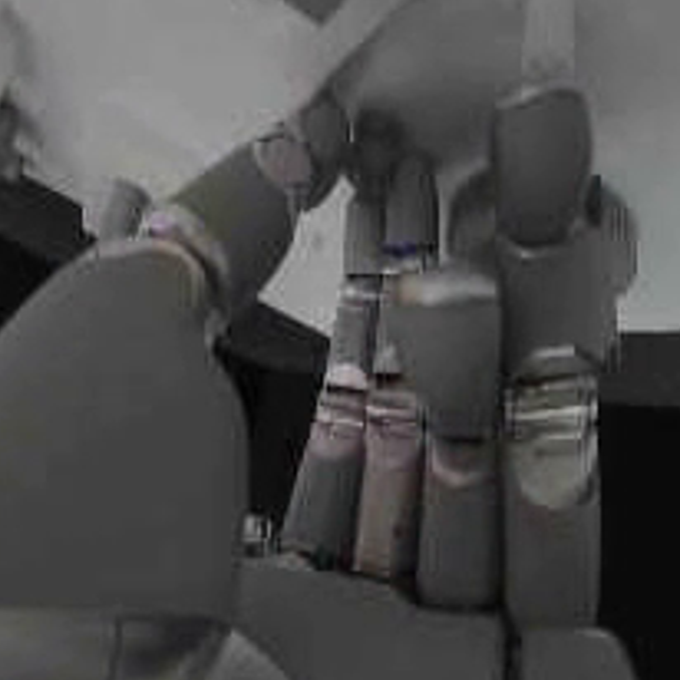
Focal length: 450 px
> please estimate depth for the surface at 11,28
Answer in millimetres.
Somewhere near 108 millimetres.
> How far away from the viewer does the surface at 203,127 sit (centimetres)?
The depth is 13.6 centimetres.
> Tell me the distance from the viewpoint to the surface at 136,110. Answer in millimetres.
Approximately 139 millimetres.
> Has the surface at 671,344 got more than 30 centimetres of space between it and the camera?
no
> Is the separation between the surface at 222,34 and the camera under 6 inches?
yes
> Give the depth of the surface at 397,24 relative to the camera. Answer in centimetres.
Depth: 8.3 centimetres.
